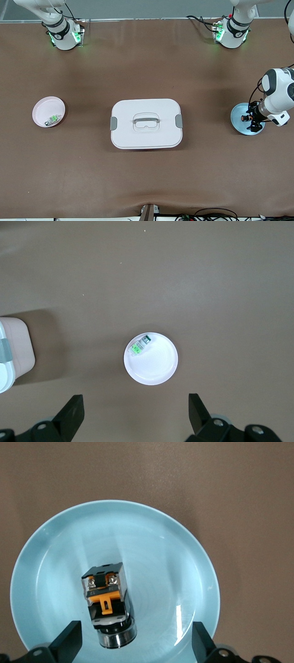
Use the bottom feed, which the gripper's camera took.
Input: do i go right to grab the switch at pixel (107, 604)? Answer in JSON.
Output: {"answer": false}
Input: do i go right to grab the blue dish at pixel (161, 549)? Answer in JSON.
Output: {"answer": true}
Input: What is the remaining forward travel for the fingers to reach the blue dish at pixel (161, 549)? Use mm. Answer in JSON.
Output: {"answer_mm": 16}
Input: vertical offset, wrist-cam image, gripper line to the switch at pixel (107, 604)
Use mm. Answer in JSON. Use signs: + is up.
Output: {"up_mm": 28}
